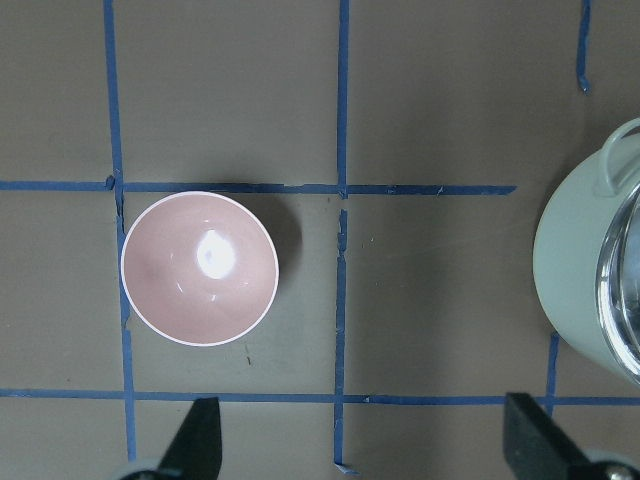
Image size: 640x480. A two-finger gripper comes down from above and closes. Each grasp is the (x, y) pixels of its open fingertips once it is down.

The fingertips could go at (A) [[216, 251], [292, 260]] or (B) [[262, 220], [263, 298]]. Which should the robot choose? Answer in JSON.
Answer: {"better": "A", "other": "too_narrow"}

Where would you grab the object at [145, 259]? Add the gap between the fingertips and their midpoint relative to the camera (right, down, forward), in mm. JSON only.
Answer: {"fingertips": [[213, 263], [262, 323]], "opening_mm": 82, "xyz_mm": [-90, 57, 481]}

